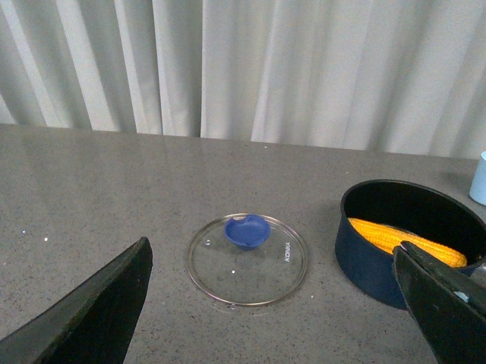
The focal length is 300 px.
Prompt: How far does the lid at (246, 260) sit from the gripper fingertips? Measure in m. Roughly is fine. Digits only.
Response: 0.33

